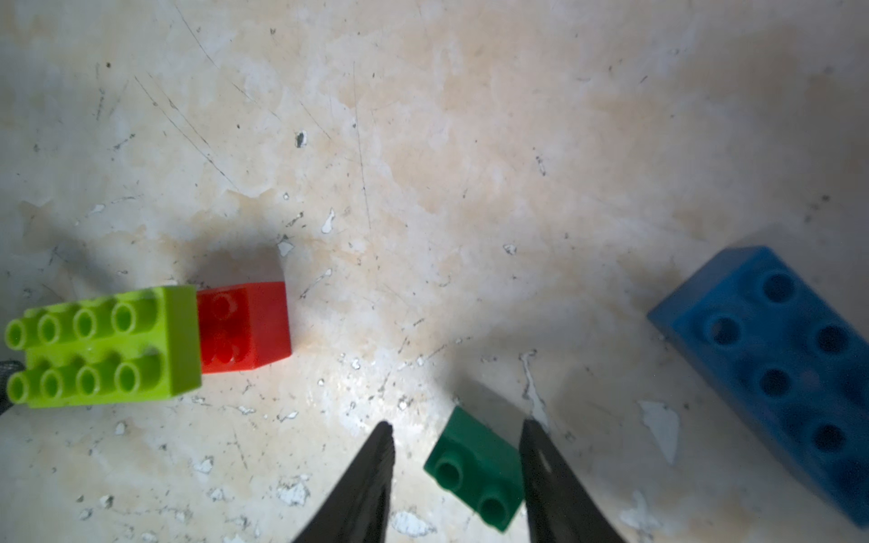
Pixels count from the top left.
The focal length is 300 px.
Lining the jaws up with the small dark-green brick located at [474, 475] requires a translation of 0.3 in to the right and 0.4 in down.
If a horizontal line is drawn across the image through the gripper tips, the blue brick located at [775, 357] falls above it.
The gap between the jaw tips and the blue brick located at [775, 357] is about 3.6 in.
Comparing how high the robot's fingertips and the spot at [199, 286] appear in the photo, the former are lower.
